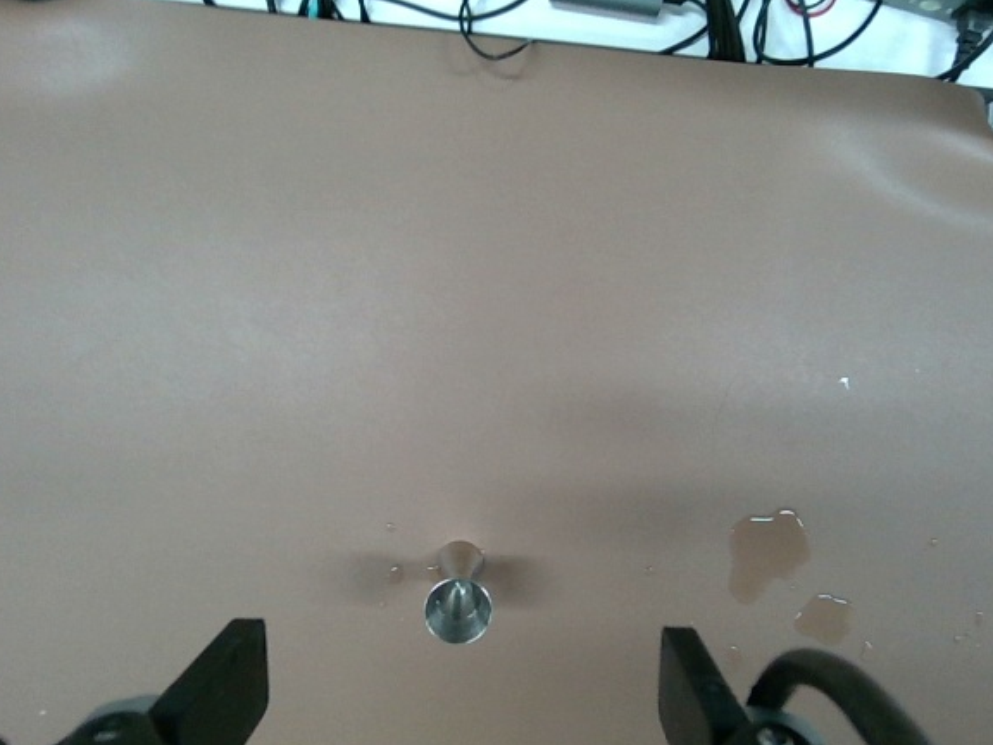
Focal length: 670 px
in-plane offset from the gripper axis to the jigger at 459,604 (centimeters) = left 2.3 and down 10.9
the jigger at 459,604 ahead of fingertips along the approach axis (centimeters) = 30.6
